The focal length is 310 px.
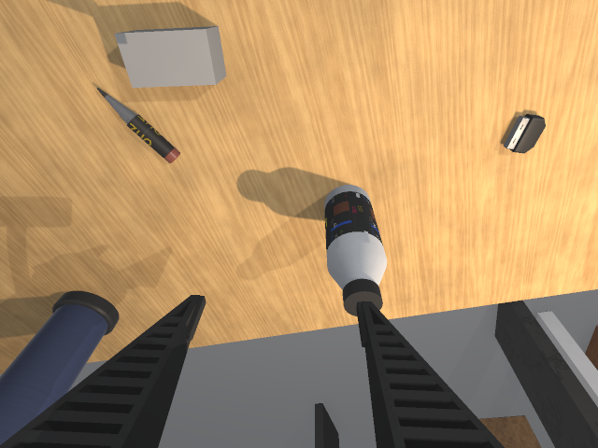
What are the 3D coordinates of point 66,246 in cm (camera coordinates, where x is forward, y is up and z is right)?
(41.3, -3.1, -31.1)

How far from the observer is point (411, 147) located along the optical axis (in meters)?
0.314

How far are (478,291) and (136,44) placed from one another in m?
0.482

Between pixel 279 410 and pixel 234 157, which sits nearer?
pixel 234 157

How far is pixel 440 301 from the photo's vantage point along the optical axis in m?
0.444

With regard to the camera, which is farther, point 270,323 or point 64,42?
point 270,323

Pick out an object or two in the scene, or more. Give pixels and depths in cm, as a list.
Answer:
- marker (143, 130): 29.9 cm
- bottle (354, 246): 25.7 cm
- plug (525, 133): 28.8 cm
- block (172, 56): 24.1 cm

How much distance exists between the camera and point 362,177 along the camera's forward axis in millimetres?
335

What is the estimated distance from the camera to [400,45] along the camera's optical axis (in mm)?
262

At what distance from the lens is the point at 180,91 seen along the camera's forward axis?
29.1 centimetres

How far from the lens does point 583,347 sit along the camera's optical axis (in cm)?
175.7

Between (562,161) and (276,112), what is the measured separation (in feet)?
0.967

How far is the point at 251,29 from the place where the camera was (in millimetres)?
260

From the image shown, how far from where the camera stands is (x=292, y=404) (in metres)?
2.307

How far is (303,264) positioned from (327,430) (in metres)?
2.327

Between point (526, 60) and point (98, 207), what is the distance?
46.7 cm

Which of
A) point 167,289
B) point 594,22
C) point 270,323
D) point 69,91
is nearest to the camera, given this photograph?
point 594,22

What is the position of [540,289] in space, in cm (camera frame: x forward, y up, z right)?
(42.3, -9.0, 33.1)
